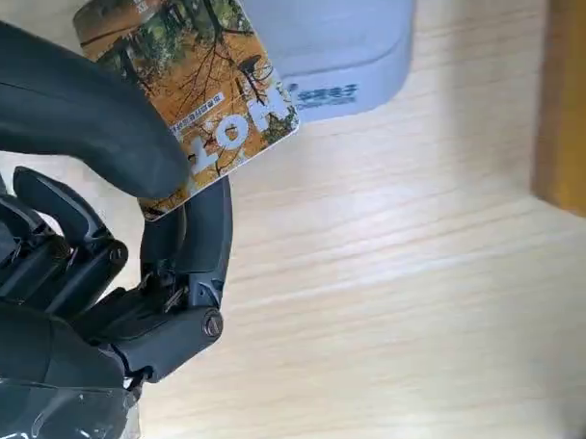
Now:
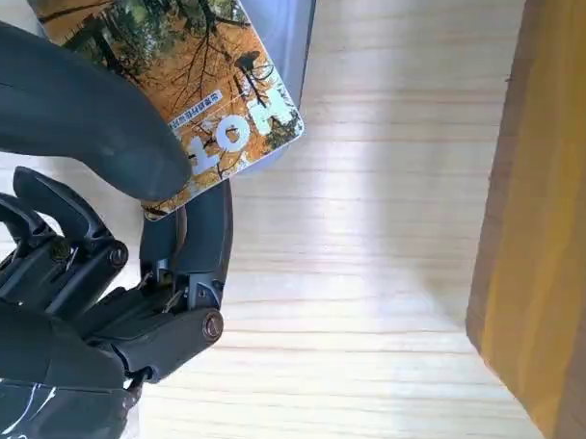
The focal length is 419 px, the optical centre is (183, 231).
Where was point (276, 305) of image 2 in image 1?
[392, 213]
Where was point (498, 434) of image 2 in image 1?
[554, 259]
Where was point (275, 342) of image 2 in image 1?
[393, 241]
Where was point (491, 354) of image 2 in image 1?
[564, 199]
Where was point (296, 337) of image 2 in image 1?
[408, 232]
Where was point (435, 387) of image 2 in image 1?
[510, 239]
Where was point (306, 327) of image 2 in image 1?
[416, 223]
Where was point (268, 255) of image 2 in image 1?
[384, 177]
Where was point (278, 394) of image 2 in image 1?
[397, 279]
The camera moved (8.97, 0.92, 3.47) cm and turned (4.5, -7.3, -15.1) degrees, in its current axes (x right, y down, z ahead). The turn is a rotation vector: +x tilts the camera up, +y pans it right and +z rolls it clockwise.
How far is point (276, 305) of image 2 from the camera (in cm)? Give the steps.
Match in image 1: (392, 213)
Lens distortion: small
With the camera's turn undone = (392, 213) rotated by (-4.5, 7.3, 15.1) degrees = (457, 312)
Parallax in x = 457 − 276 = 181 px
Pixels from centre = 457 − 183 = 274 px
Depth = (focal length × move right − pixels from centre × move ahead) / parallax = (419 × 8.97 − 274 × 3.47) / 181 = (3758.43 − 950.78) / 181 = 2807.65 / 181 = 15.5 cm
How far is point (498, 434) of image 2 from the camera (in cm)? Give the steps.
Match in image 1: (554, 259)
Lens distortion: small
With the camera's turn undone = (554, 259) rotated by (-4.5, 7.3, 15.1) degrees = (641, 417)
Parallax in x = 641 − 498 = 143 px
Pixels from centre = 641 − 183 = 458 px
Depth = (focal length × move right − pixels from centre × move ahead) / parallax = (419 × 8.97 − 458 × 3.47) / 143 = (3758.43 − 1589.26) / 143 = 2169.17 / 143 = 15.2 cm
